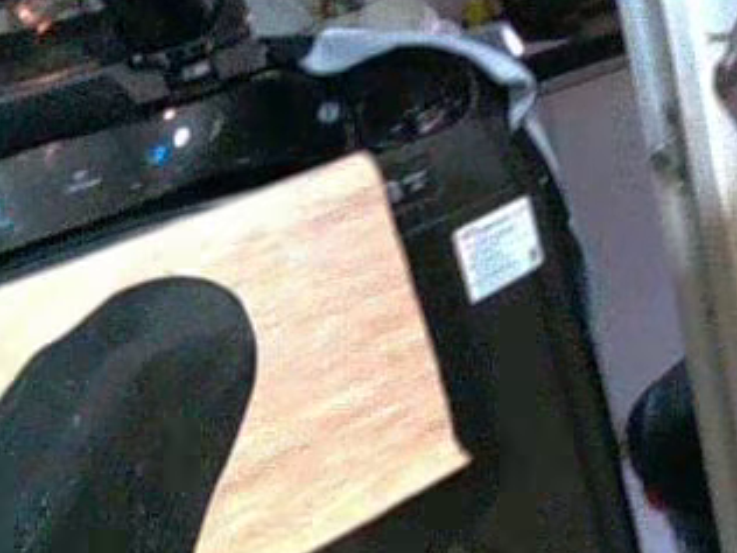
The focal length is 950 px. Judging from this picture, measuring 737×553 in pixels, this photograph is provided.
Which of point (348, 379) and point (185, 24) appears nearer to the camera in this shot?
point (348, 379)

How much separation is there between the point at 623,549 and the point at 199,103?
452 millimetres

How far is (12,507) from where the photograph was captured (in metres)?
0.067

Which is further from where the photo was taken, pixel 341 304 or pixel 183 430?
pixel 341 304

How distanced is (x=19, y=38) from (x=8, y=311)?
400 millimetres

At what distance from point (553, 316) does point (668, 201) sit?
0.464ft

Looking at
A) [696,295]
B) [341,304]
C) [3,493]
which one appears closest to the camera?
[3,493]

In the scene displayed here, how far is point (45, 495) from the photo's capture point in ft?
0.223

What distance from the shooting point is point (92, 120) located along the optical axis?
0.739m

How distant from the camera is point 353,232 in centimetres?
46.5

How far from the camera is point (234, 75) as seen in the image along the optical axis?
765 millimetres

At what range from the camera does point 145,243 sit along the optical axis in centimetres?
42.5

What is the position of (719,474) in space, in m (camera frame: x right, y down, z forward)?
(0.260, 0.147, 0.687)

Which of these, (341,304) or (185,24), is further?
(185,24)

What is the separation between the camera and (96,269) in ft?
1.374

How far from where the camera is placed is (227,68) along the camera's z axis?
76.4cm

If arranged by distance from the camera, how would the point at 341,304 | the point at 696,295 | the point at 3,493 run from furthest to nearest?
1. the point at 696,295
2. the point at 341,304
3. the point at 3,493

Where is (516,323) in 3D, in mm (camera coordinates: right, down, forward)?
(87, 27, 550)

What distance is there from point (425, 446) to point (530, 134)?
0.195 meters

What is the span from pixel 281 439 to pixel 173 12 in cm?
43.6

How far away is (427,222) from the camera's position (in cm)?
51.3

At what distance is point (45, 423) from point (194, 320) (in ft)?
0.069

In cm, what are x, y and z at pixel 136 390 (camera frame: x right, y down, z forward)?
(-1.8, 0.9, 7.9)
